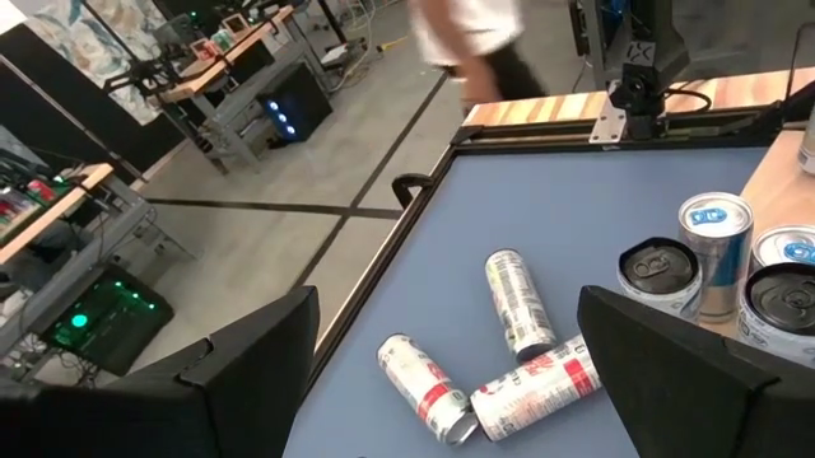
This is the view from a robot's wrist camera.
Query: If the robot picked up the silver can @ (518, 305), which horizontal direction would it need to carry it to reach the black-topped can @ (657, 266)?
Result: right
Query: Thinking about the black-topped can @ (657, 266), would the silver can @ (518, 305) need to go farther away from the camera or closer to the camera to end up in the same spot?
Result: closer
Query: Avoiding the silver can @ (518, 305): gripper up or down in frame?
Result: up
